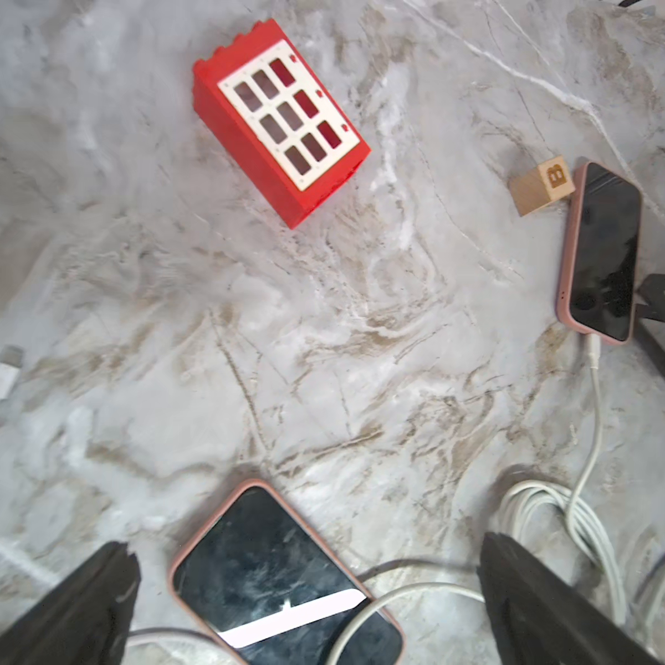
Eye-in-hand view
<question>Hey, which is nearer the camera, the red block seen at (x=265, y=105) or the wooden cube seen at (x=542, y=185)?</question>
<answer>The red block</answer>
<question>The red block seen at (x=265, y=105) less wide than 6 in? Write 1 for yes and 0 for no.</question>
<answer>1</answer>
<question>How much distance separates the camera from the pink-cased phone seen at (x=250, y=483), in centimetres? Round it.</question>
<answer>22 cm</answer>
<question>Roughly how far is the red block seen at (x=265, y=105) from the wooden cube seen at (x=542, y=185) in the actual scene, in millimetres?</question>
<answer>222 mm</answer>
